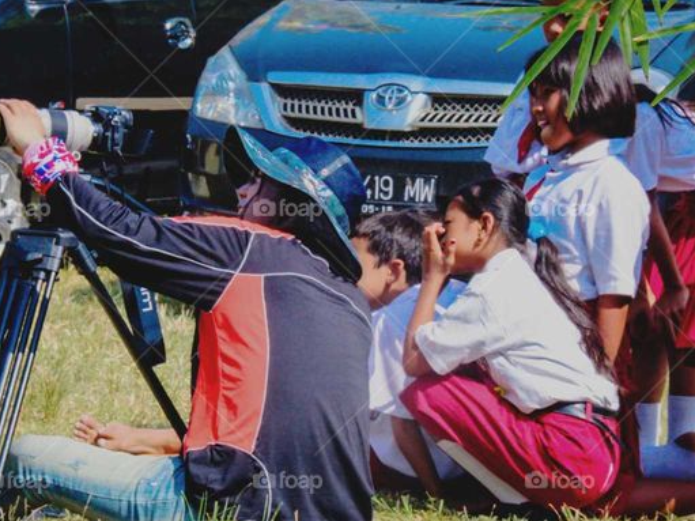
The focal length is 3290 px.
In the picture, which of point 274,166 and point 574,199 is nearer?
point 274,166

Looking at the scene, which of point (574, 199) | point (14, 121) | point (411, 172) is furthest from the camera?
point (411, 172)

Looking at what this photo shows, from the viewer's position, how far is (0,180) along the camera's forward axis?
14860mm

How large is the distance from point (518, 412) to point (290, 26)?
4.88 meters

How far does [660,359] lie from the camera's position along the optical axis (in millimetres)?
10172

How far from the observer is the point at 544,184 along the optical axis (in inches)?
377

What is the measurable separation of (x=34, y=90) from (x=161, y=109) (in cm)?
148

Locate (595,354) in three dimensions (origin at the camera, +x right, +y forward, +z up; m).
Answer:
(0.69, 9.15, -0.26)

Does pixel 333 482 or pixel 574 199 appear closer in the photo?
pixel 333 482

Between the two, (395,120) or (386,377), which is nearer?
(386,377)

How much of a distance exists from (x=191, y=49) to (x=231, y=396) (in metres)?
9.38

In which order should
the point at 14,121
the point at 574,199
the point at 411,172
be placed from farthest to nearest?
the point at 411,172 → the point at 574,199 → the point at 14,121

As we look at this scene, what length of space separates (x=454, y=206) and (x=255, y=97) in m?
3.98

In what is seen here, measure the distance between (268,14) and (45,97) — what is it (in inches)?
58.3

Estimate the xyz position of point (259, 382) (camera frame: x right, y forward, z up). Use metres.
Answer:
(-0.20, 7.60, -0.28)

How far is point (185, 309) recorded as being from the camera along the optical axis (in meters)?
14.2

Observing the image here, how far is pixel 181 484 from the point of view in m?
7.82

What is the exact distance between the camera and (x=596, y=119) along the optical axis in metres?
9.29

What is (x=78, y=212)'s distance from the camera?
7463mm

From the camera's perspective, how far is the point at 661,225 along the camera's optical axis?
9.68 m

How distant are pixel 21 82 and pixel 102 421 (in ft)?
14.6

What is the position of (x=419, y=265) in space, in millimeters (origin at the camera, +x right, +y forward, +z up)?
(221, 10088, -17)

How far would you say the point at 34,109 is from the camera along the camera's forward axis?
24.7 feet
